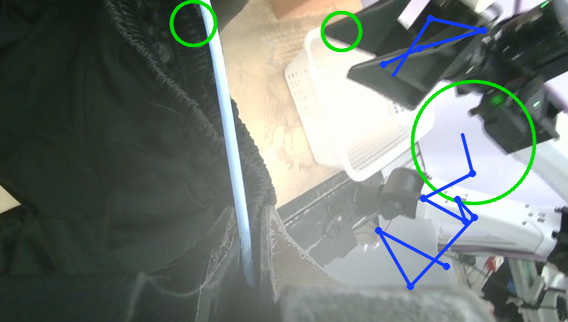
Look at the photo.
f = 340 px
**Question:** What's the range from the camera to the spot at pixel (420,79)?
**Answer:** 33.6 centimeters.

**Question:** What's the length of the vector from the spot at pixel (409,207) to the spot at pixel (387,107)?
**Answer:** 30.3 centimeters.

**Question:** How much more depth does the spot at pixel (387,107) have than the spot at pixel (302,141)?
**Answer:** 17.3 centimeters.

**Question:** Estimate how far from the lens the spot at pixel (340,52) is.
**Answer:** 73.0 centimeters.

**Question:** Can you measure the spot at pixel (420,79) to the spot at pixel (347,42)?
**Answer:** 10.6 centimeters.

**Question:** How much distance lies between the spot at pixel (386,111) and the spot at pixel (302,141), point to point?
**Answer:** 28.5 centimeters.

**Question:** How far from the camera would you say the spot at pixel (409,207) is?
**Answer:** 60.8 centimeters.

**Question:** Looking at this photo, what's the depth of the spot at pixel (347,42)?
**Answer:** 40.2 centimeters.

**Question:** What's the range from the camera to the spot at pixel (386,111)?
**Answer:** 82.4 centimeters.

